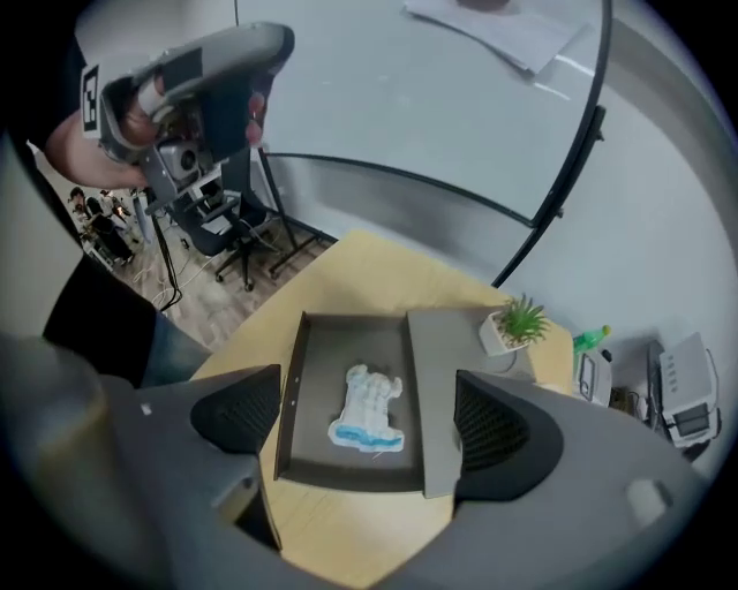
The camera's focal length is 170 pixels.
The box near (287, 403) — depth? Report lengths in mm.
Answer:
It's 200 millimeters away.
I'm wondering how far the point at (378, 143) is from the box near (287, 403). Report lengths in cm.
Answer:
Looks like 62.0 centimeters.
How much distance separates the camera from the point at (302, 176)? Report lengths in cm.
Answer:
The camera is 107.6 centimeters from the point at (302, 176).
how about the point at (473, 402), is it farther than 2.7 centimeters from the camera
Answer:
Yep.
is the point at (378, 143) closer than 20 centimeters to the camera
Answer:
Nope.
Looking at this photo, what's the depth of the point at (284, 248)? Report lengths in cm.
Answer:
That's 161.4 centimeters.
